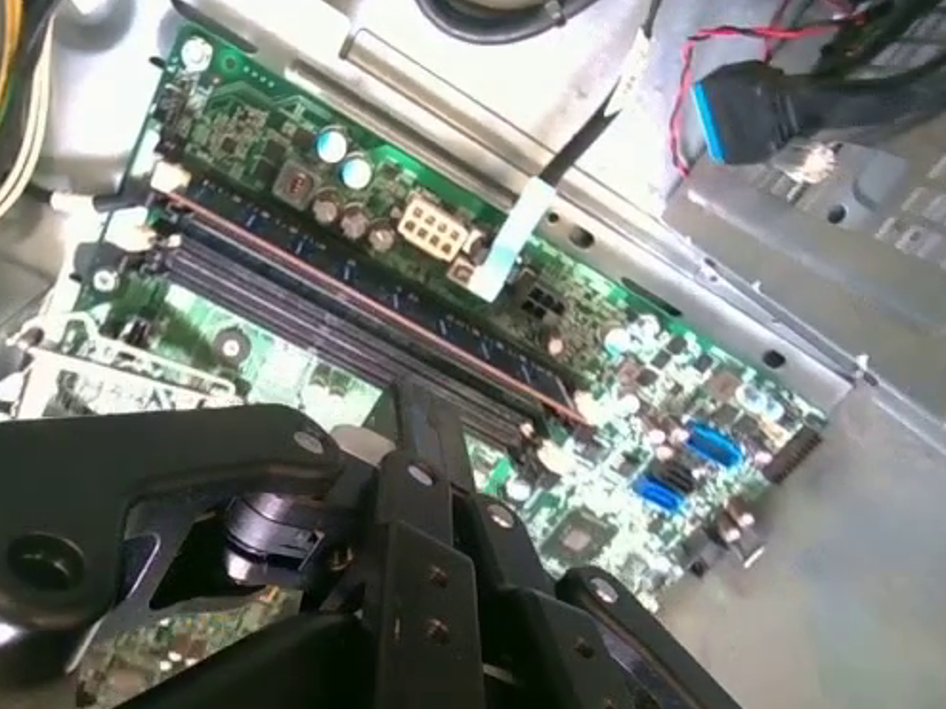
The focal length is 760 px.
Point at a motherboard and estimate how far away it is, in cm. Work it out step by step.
Position in the image: (643, 451)
Edges: (109, 218), (762, 539)
Span in the image = √((762 − 109)² + (539 − 218)²) = 728 px
Real span ≈ 24.5 cm
Depth = focal length × real span ÷ span in the image = 760 × 24.5 ÷ 728 = 25.6 cm
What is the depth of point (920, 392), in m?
0.125
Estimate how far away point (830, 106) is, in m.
0.161
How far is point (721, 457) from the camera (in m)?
0.265
